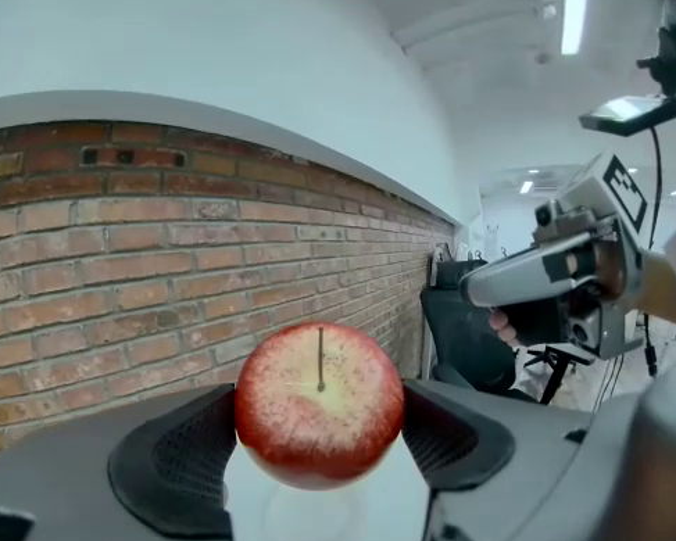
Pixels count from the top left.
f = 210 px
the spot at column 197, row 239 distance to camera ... 39.5cm
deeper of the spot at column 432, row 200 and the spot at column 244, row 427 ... the spot at column 432, row 200
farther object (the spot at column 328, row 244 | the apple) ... the spot at column 328, row 244
